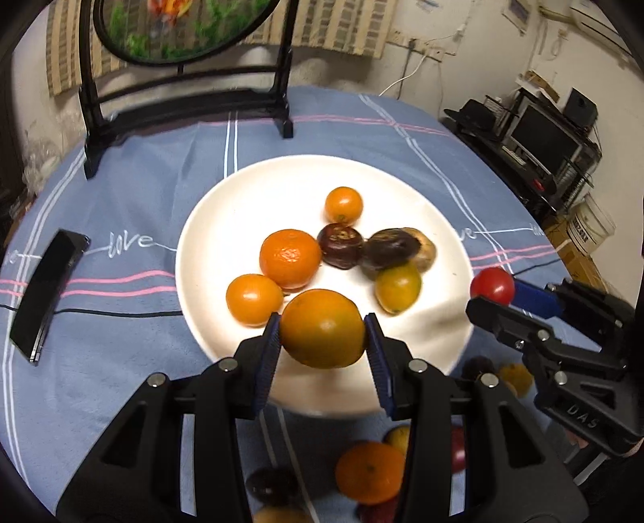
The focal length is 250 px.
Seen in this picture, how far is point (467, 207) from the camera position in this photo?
314 millimetres

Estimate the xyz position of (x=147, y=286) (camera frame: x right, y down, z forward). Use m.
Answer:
(-0.142, 0.026, 0.165)

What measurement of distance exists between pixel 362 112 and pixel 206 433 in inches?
21.23

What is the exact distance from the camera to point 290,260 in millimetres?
168

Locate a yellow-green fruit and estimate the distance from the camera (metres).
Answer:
(397, 287), 0.175 metres

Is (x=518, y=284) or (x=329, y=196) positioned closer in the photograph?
(x=518, y=284)

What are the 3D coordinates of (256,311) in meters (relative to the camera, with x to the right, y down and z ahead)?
(-0.042, 0.036, 0.153)

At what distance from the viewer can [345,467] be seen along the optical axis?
4.18 inches

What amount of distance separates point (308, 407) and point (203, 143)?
35.9cm

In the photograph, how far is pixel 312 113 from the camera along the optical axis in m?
0.415

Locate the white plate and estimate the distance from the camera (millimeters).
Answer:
[209, 225], 197 millimeters

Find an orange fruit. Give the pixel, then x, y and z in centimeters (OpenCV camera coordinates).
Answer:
[322,328], at (0.0, 3.0, 9.9)

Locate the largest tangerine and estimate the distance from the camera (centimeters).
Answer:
(290,258), 16.9 centimeters

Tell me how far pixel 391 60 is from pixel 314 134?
90.6cm

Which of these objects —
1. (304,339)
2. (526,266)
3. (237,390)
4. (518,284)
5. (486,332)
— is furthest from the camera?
(526,266)

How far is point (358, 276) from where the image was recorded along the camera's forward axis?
0.697 ft

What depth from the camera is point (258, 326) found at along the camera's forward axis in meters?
0.170

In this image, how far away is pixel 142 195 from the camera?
0.227 metres

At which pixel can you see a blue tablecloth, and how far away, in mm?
(133,362), 133 mm

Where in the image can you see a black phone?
(44, 296)

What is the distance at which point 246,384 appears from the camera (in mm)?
70

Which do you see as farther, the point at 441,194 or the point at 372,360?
the point at 441,194

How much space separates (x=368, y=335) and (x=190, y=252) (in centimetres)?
14.3
